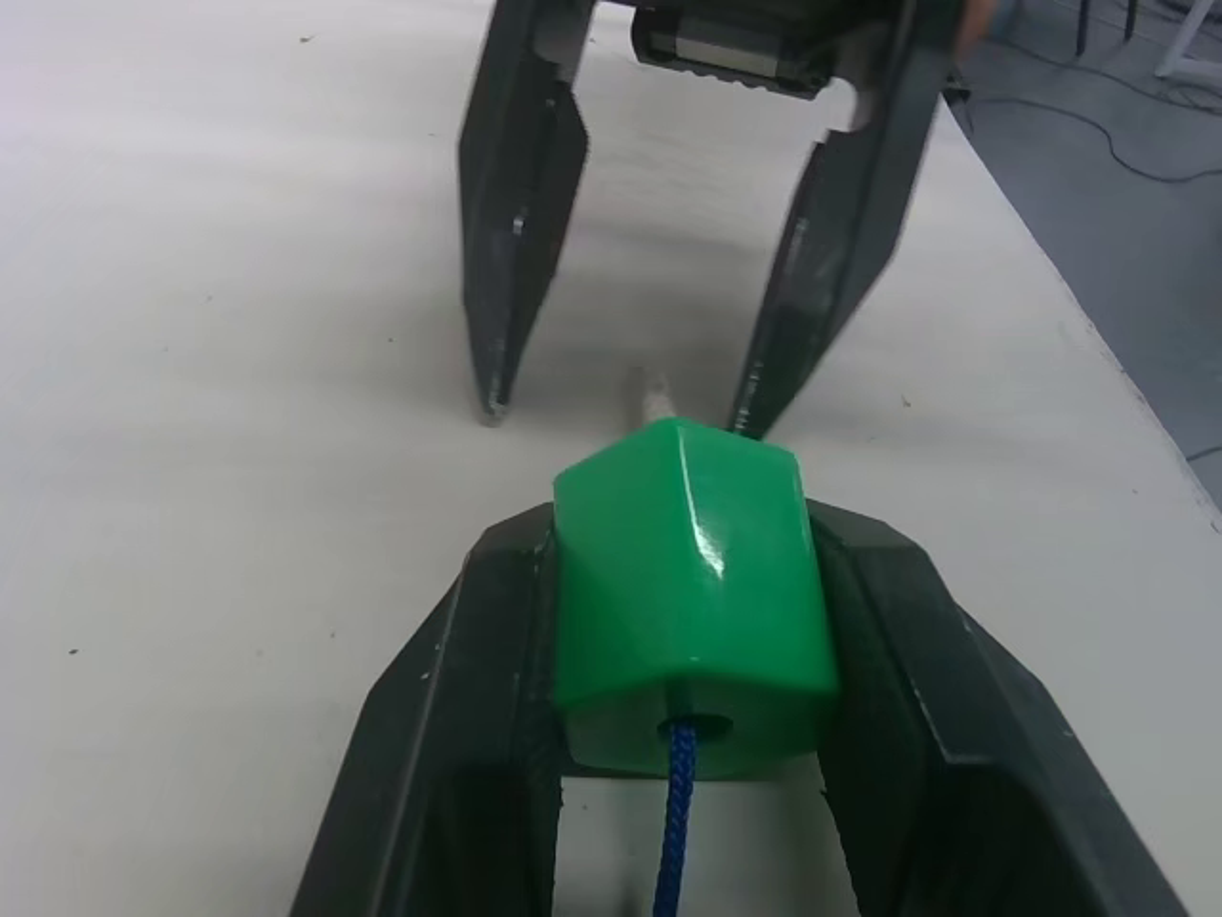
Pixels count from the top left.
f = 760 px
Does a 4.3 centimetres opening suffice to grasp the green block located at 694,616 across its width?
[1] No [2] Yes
2
